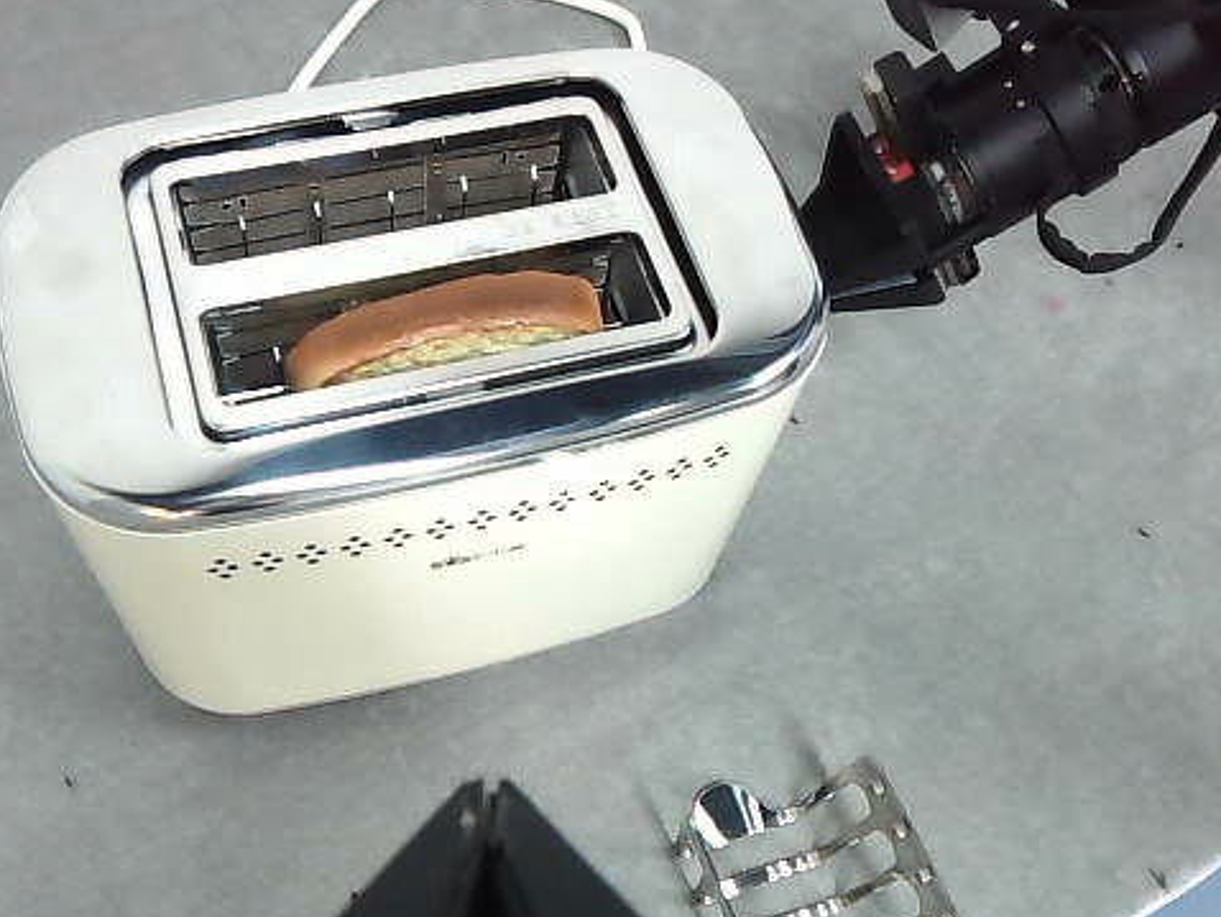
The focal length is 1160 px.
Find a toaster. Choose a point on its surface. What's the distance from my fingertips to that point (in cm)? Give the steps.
Where the fingertips would meet: at (485, 818), depth ~ 13.3 cm
Toaster: at (397, 530), depth ~ 34.6 cm
Forward = object depth - fingertip depth = 34.6 - 13.3 = 21.3 cm
Right of the fingertips ~ -2.7 cm
Down from the fingertips ~ -4.3 cm
Distance = sqrt(forward**2 + right**2 + down**2) = sqrt(21.3**2 + (-2.7)**2 + (-4.3)**2) = 21.9 cm
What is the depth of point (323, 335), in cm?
33.7
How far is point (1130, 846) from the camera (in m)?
0.468
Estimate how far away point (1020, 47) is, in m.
0.452
